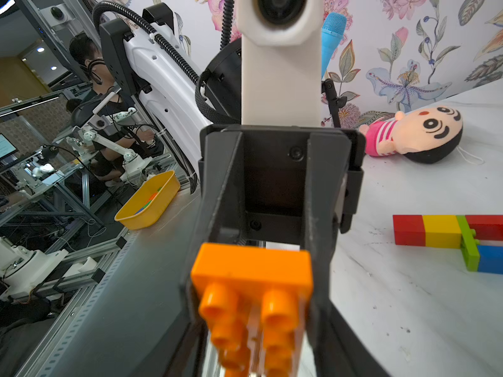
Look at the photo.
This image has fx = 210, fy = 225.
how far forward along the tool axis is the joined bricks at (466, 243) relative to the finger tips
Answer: About 14.7 cm
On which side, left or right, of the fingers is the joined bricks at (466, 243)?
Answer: Right
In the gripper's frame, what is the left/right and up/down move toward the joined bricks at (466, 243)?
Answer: 26.4 cm right and 9.9 cm down
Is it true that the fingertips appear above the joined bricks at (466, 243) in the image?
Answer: No
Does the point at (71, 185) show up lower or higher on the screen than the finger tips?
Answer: Higher
